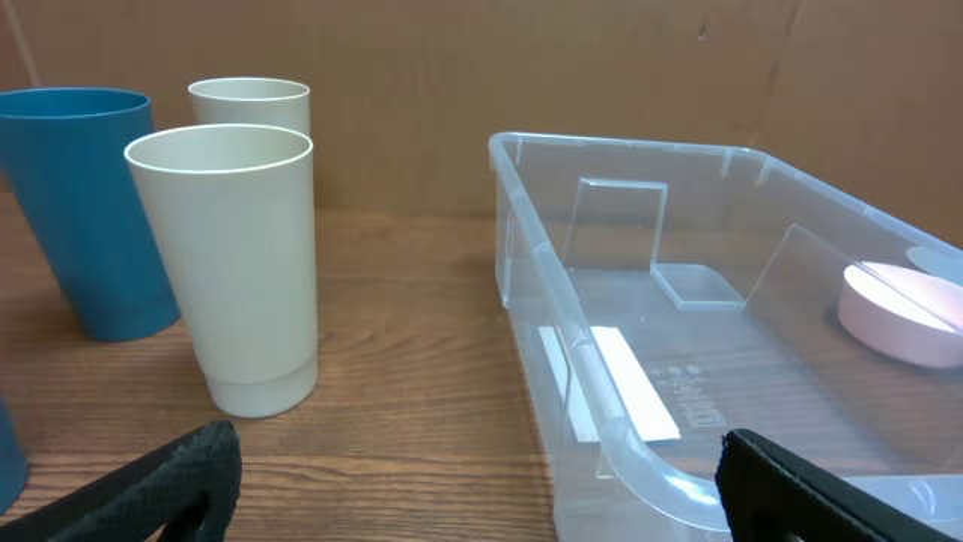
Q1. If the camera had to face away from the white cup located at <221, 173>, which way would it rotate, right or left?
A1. right

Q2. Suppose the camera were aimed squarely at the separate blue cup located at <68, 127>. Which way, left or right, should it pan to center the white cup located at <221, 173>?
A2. right

